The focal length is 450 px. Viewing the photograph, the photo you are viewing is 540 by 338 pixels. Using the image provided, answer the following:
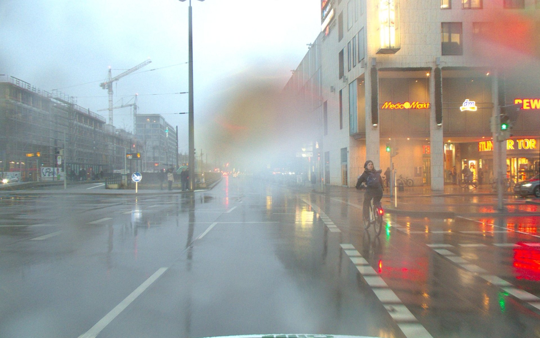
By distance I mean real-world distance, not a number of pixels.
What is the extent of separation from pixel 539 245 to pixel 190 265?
270 inches

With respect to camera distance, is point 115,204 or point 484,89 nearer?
point 115,204

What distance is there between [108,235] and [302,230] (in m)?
23.0

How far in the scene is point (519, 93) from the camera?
39.7m

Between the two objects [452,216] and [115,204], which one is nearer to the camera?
[452,216]

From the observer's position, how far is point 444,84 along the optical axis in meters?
39.6

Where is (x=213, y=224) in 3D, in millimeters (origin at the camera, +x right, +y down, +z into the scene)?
(-1644, 1511, 12302)

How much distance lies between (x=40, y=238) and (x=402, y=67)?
103ft

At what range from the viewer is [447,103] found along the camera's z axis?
39.6 m

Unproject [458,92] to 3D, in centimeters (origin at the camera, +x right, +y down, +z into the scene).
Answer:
(1600, -615, 3960)

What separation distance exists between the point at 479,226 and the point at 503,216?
9.50 ft

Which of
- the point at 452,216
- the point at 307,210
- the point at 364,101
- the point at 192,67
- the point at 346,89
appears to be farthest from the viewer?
the point at 307,210

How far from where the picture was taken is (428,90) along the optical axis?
3934 centimetres

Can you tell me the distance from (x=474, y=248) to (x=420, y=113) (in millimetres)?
32372

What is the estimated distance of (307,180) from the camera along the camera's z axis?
47.4m

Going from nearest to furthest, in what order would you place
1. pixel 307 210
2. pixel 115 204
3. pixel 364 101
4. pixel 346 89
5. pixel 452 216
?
1. pixel 452 216
2. pixel 115 204
3. pixel 364 101
4. pixel 346 89
5. pixel 307 210

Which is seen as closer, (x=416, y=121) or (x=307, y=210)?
(x=416, y=121)

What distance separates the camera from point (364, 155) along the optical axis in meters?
41.8

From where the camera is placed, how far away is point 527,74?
3902 centimetres

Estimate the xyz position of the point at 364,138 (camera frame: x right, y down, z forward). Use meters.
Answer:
(8.10, -2.41, 40.97)

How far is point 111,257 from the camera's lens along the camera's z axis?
28.4 m

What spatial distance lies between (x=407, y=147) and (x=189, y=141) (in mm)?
20105

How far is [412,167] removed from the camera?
139 ft
